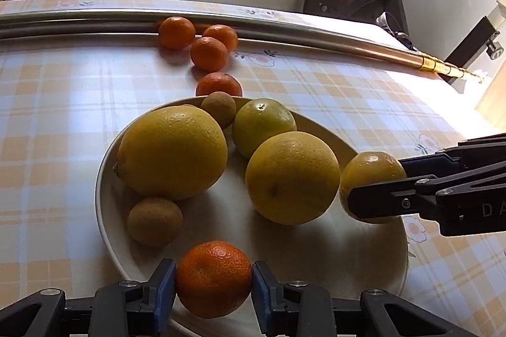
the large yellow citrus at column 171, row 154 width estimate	6 cm
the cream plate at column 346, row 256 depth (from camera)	22 cm
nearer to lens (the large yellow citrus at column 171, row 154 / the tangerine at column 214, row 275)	the tangerine
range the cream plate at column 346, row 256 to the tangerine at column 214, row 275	12 cm
